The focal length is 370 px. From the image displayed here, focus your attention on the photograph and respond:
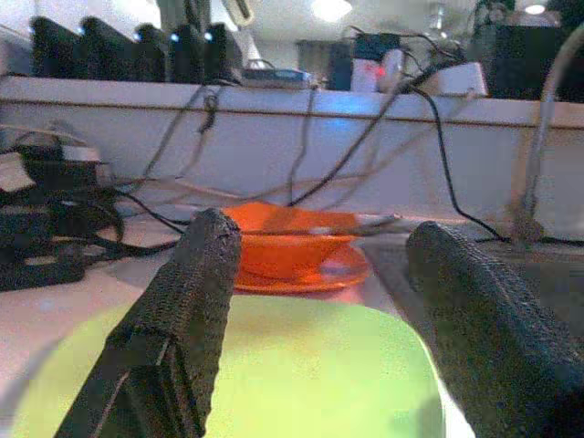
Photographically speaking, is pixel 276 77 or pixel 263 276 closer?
pixel 263 276

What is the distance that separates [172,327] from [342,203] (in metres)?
0.57

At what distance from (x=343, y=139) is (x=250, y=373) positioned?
17.12 inches

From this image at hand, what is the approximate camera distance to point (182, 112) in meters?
0.60

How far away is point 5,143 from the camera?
0.61m

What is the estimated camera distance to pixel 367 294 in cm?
38.8

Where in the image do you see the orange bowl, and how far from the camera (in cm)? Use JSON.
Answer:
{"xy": [293, 245], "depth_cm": 35.3}

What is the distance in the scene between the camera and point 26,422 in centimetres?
17.7

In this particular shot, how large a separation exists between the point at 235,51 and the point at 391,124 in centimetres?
31.1

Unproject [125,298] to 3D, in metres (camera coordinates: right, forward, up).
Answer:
(-0.160, 0.349, -0.074)

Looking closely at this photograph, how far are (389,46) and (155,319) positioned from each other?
654 mm

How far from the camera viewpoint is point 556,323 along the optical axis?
0.200 feet

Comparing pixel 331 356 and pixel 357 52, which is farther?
pixel 357 52

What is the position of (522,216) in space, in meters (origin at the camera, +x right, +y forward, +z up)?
(0.341, 0.547, 0.006)

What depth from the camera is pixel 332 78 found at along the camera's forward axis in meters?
0.64

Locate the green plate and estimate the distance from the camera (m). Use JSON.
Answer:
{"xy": [302, 375], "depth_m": 0.238}

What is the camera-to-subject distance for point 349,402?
213 mm

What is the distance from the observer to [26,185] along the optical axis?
0.50 metres

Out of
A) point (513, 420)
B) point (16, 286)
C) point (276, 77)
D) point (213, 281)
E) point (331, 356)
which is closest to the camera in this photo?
point (513, 420)
